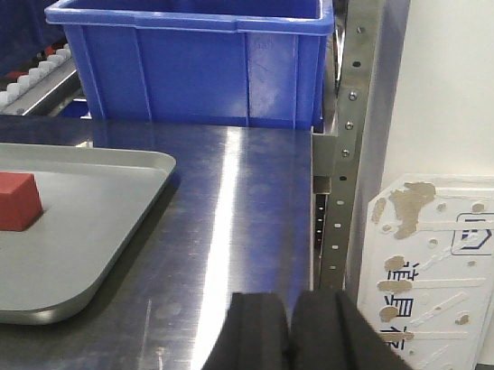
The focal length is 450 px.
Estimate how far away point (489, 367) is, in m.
1.161
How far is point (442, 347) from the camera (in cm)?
106.9
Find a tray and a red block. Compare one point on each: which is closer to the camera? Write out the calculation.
Tray: pixel (97, 191), depth ≈ 44.3 cm
Red block: pixel (21, 207), depth ≈ 36.7 cm
Compare the depths: 36.7 < 44.3
Answer: red block
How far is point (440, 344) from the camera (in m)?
1.064
